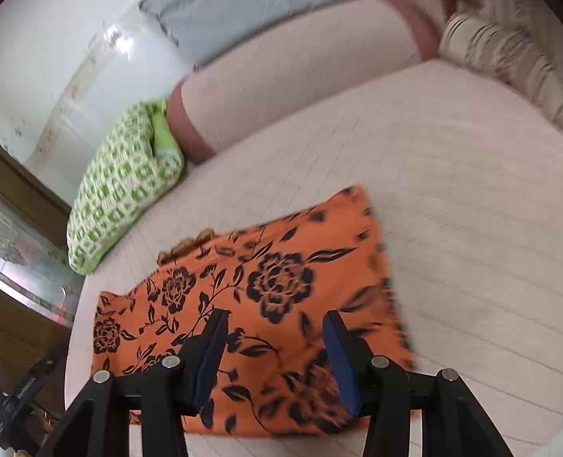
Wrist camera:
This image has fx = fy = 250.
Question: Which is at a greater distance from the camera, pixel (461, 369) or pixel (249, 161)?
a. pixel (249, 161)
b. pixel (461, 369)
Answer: a.

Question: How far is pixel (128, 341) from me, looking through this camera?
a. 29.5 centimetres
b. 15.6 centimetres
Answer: a.

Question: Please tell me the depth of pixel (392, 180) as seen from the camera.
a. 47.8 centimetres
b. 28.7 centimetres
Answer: b.

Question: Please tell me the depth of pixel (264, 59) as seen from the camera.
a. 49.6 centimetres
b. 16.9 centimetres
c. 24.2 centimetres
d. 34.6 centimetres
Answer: a.

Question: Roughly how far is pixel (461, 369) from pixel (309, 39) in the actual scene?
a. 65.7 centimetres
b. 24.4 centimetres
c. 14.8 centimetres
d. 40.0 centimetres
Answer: a.

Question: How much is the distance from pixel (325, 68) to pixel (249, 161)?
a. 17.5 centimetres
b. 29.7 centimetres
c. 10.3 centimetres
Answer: b.

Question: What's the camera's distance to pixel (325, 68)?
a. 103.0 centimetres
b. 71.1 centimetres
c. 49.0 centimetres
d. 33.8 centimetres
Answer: c.

